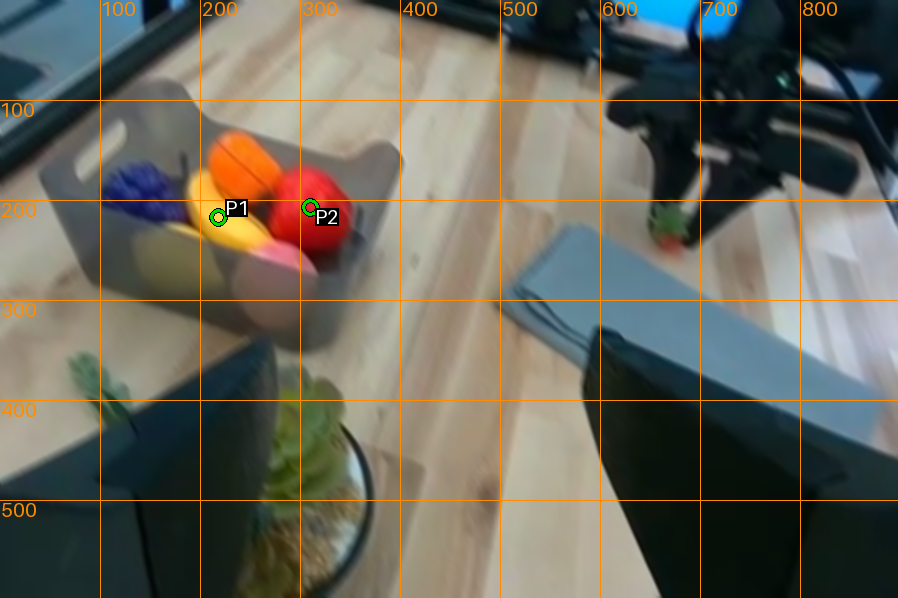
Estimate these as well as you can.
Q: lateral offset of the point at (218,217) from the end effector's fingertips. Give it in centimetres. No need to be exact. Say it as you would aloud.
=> left: eleven centimetres
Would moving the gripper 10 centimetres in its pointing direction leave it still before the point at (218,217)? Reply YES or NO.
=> YES
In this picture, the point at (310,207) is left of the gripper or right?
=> left
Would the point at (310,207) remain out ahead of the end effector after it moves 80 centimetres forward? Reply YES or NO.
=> NO
